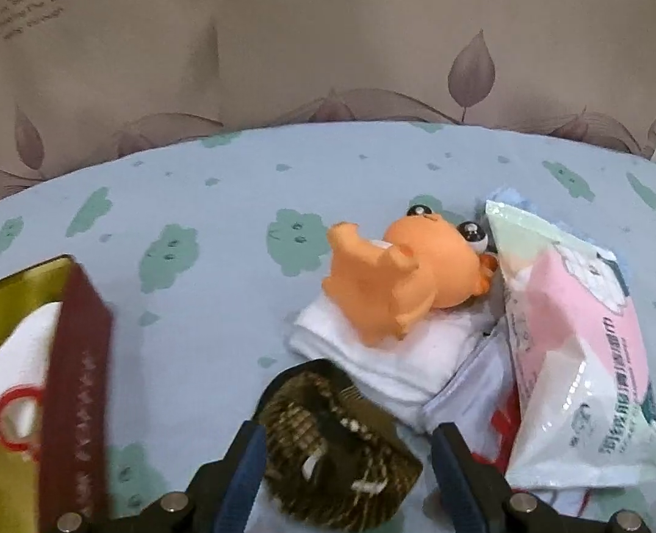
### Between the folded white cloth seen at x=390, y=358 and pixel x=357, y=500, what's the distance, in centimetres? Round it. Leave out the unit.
6

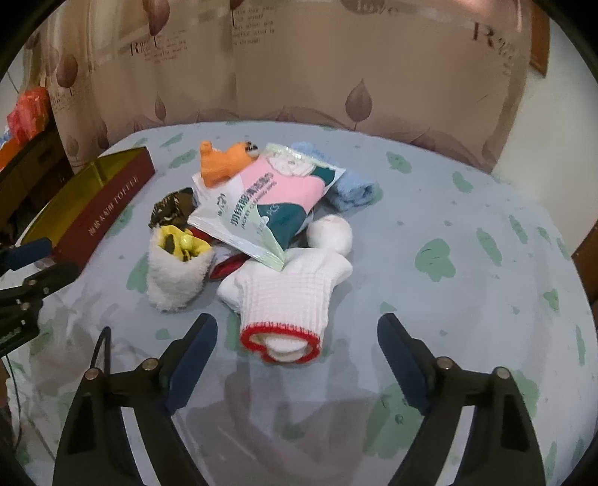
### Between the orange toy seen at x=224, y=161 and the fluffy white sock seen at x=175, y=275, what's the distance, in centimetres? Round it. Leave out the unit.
14

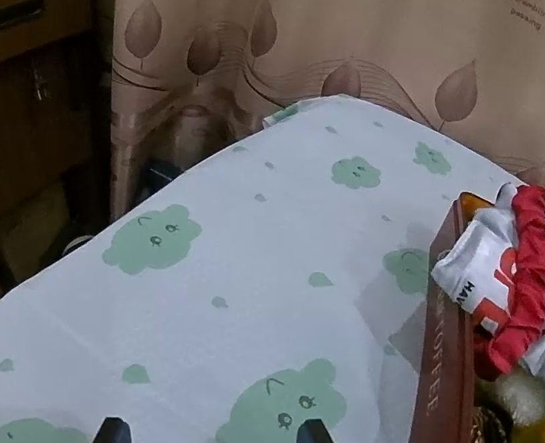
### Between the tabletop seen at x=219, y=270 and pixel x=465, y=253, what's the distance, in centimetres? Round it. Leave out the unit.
13

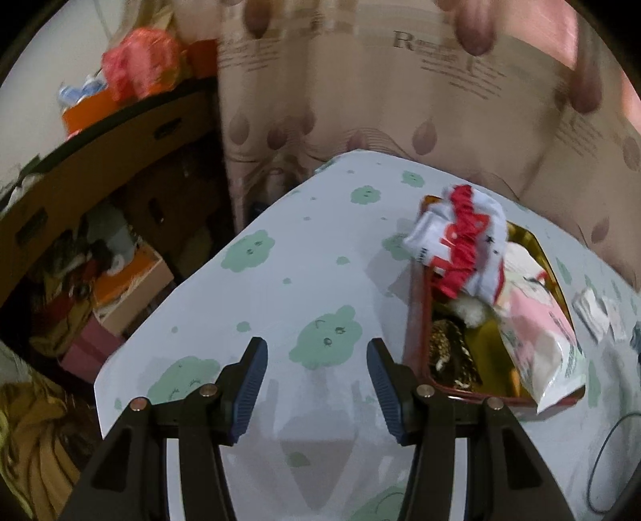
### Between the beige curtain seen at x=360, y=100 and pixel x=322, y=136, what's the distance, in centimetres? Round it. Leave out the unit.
12

